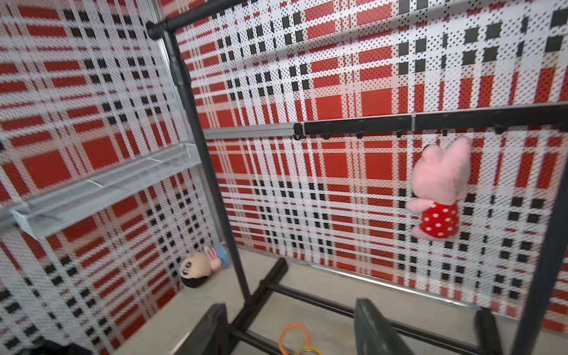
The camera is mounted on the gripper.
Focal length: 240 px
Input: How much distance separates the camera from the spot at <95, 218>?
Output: 0.657 m.
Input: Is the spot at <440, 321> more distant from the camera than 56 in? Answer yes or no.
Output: No.
